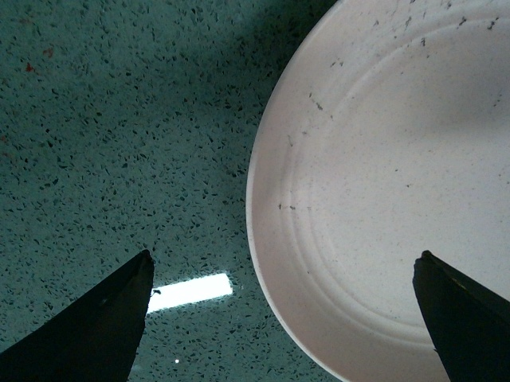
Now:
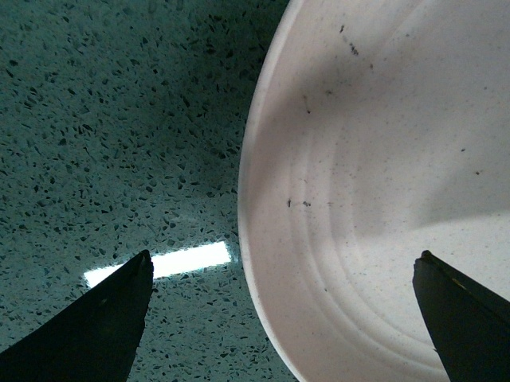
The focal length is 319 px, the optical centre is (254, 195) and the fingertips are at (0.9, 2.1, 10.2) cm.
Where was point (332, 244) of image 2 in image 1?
[312, 237]
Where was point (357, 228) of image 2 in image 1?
[329, 226]
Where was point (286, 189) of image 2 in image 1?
[277, 196]
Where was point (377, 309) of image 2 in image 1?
[347, 289]
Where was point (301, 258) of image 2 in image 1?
[289, 247]
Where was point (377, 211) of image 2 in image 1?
[342, 213]
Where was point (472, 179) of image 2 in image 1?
[404, 190]
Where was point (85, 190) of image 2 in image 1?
[137, 199]
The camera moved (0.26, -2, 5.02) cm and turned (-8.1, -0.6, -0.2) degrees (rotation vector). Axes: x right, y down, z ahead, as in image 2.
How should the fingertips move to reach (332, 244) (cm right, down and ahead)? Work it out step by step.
Same point in image 1: (312, 237)
Lens distortion: small
Corrected for the turn = (312, 237) rotated by (8.1, 0.6, 0.2) degrees = (315, 192)
Parallax in y = 192 - 244 = -52 px
Pixels from centre = 192 - 195 = -3 px
Depth = (focal length × move down - pixels from centre × move ahead) / parallax = (319 × (-2) - (-3) × 5.02) / (-52) = (-638 - (-15.06)) / (-52) = -622.94 / (-52) = 12.0 cm
Right of the camera = (x - centre x) × depth / focal length = (332 - 254) × 12.0 / 319 = 2.9 cm
Down from the camera = (y - centre y) × depth / focal length = (244 - 195) × 12.0 / 319 = 1.8 cm
From the fingertips = (right, down, depth) - fingertips = (2.9, 1.8, 12.0) - (0.9, 2.1, 10.2) = (2.0, -0.3, 1.8) cm
Between the fingers? no
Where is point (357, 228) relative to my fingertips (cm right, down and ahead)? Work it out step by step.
Same point in image 1: (329, 226)
Lens distortion: small
Corrected for the turn = (329, 226) rotated by (8.1, 0.6, 0.2) degrees = (332, 181)
Parallax in y = 181 - 228 = -47 px
Pixels from centre = 181 - 195 = -14 px
Depth = (focal length × move down - pixels from centre × move ahead) / parallax = (319 × (-2) - (-14) × 5.02) / (-47) = (-638 - (-70.28)) / (-47) = -567.72 / (-47) = 12.1 cm
Right of the camera = (x - centre x) × depth / focal length = (357 - 254) × 12.1 / 319 = 3.9 cm
Down from the camera = (y - centre y) × depth / focal length = (228 - 195) × 12.1 / 319 = 1.3 cm
From the fingertips = (right, down, depth) - fingertips = (3.9, 1.3, 12.1) - (0.9, 2.1, 10.2) = (3.0, -0.8, 1.9) cm
Between the fingers? no
